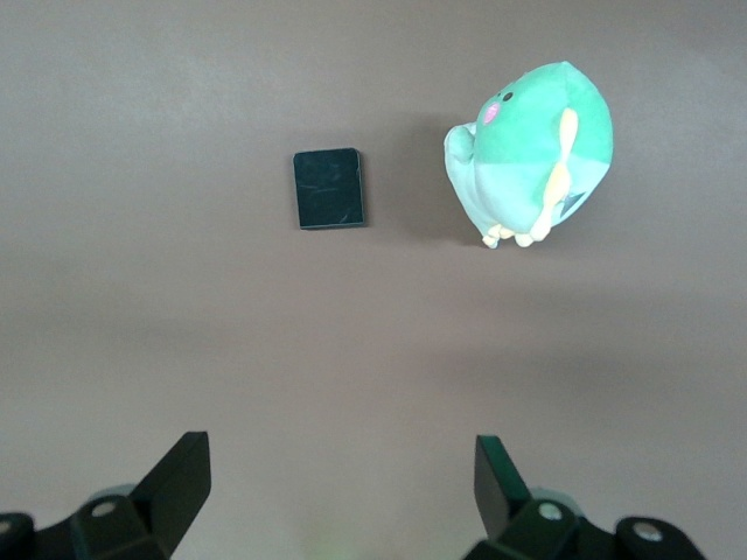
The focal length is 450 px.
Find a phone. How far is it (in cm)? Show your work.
Location: (328, 189)
Edges: (326, 149), (332, 227)
Size in the image = √((332 - 326)² + (227 - 149)²) = 78 px
True size ≈ 8.5 cm
Distance = focal length · true size / size in the image = 450 · 8.5 / 78 = 49.0 cm
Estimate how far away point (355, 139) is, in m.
0.492
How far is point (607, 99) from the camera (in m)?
0.477
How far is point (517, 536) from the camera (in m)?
0.098
